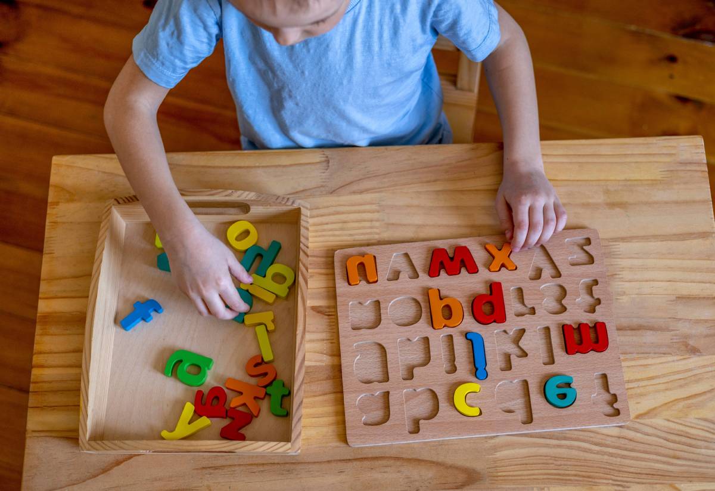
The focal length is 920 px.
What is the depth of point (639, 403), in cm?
98.9
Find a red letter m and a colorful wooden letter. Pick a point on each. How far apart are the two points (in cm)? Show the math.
Red letter m: pixel (451, 262), depth: about 103.7 cm
Colorful wooden letter: pixel (478, 354), depth: about 99.7 cm
Difference in the image plane: about 10.3 cm
Depth difference = 103.7 - 99.7 = 4.0 cm
Straight-line distance = sqrt(difference in the image plane^2 + depth difference^2) = sqrt(10.3^2 + 4.0^2) = 11.0 cm
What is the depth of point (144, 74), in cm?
104.0
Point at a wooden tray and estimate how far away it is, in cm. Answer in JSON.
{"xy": [442, 358], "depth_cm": 100.1}
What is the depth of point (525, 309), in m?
1.018
